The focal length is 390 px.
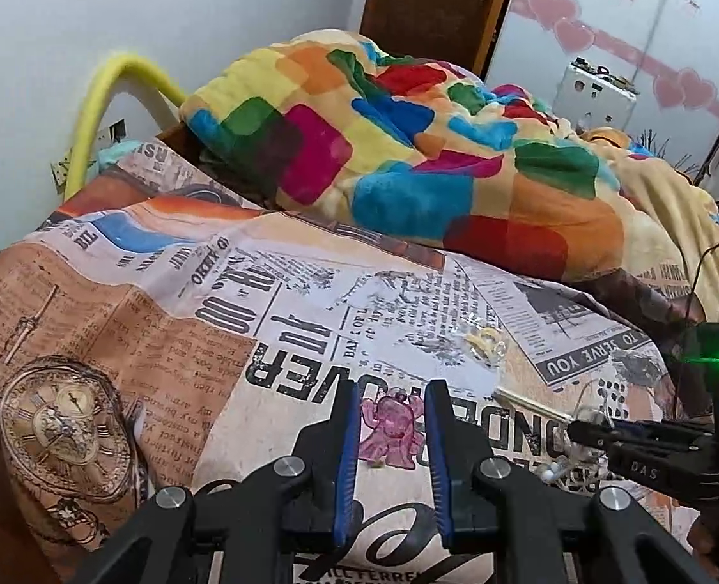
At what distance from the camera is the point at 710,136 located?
145.0 centimetres

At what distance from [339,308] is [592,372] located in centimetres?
27.5

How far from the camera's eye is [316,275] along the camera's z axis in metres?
0.408

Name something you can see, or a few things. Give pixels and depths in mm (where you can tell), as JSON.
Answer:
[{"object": "bed sheet", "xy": [151, 329], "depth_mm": 329}, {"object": "clear crumpled wrapper", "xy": [484, 338]}, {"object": "pink see-through wrapper", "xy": [391, 426]}]

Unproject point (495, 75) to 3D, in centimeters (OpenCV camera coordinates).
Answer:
(70.0, -116.1, 177.1)

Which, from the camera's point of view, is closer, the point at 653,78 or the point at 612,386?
the point at 612,386

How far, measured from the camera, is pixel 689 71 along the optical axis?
130.0 centimetres

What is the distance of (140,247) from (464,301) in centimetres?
36.1

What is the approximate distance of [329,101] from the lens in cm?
63.5

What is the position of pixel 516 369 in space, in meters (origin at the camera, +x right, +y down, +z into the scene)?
(0.149, 0.075, 0.351)

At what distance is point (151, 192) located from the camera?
21.13 inches

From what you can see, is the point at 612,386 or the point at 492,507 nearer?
the point at 492,507

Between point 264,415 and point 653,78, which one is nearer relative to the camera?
point 264,415

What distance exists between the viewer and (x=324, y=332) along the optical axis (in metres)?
0.358

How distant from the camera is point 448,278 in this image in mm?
426

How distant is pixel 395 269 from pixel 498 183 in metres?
0.199

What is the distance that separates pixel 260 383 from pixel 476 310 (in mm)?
229

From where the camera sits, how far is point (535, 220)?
0.492 metres
